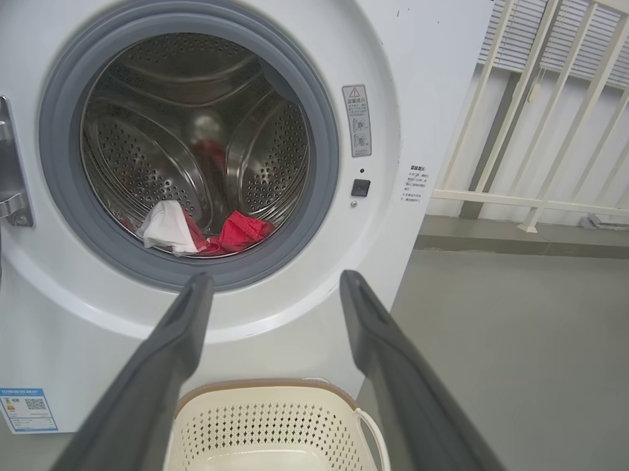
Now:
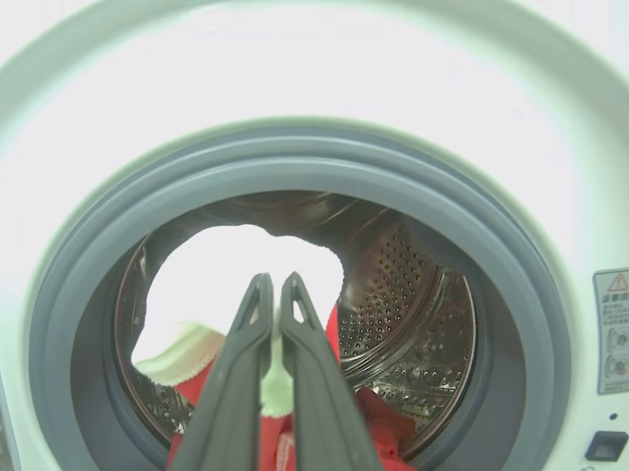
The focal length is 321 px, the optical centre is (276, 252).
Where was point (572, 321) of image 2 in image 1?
[335, 114]
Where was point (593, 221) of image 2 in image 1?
[338, 58]
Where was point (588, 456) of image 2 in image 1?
[352, 194]
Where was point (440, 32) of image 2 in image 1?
out of view
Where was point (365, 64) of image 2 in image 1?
out of view
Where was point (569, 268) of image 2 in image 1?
[330, 83]
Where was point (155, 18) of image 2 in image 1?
out of view
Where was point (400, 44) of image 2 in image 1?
out of view
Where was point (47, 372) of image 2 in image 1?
[52, 152]
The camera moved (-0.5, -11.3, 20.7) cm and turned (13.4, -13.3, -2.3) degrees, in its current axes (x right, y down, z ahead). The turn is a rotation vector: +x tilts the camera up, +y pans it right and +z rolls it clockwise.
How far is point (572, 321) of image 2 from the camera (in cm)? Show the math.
Match in image 1: (335, 114)
Lens distortion: too large to triangulate
Depth by eye ≈ 18.0 cm
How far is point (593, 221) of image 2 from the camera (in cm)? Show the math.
Match in image 1: (338, 58)
Lens distortion: too large to triangulate
Depth by eye ≈ 16.1 cm
